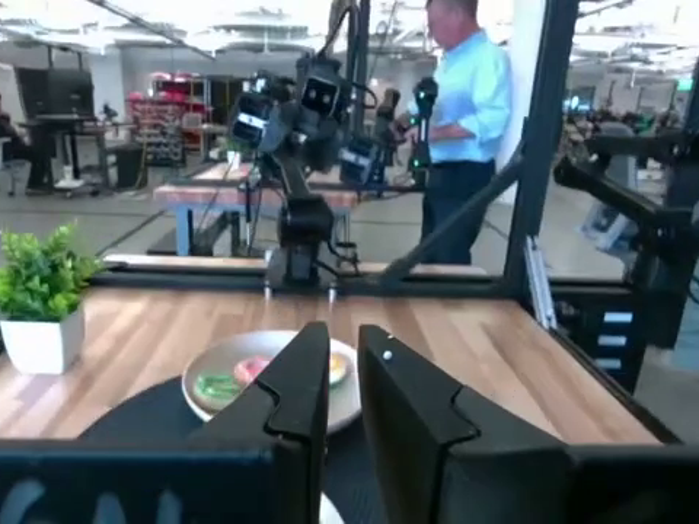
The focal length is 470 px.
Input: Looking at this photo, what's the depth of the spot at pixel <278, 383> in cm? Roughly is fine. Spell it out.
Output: seven centimetres
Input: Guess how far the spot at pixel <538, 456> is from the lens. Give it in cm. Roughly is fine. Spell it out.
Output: four centimetres
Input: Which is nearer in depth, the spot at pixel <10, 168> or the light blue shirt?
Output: the light blue shirt
